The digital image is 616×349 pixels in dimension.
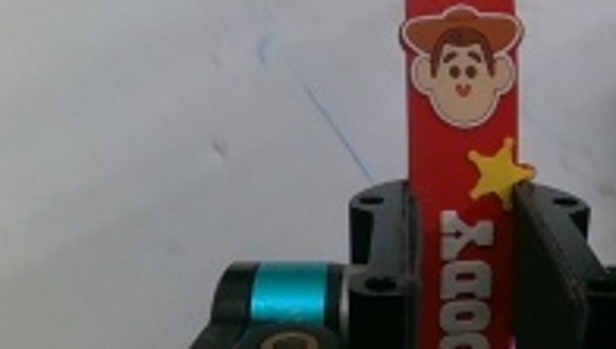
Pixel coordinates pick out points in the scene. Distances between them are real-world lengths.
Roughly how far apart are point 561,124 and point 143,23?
134 mm

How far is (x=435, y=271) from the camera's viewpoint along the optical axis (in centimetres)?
11.0

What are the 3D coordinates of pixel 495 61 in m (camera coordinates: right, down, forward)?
(0.029, -0.017, 0.102)

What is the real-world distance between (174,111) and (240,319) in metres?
0.14

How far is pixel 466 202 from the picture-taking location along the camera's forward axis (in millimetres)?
108

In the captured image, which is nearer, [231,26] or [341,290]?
[341,290]

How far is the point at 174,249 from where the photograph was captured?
208 mm

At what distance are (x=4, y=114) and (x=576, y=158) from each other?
174mm

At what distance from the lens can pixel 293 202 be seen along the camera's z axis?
20.9 cm

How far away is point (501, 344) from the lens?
0.11 meters

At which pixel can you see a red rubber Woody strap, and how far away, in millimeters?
[460, 221], 109 millimeters

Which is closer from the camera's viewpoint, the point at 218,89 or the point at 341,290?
the point at 341,290

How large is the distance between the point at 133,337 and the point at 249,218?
48mm

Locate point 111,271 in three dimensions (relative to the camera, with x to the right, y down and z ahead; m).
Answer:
(-0.056, 0.029, 0.207)

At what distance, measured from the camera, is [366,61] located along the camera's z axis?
21.5cm

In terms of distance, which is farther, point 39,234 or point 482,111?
point 39,234

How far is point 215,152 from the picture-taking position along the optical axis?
0.695ft

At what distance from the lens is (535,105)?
21.1 centimetres
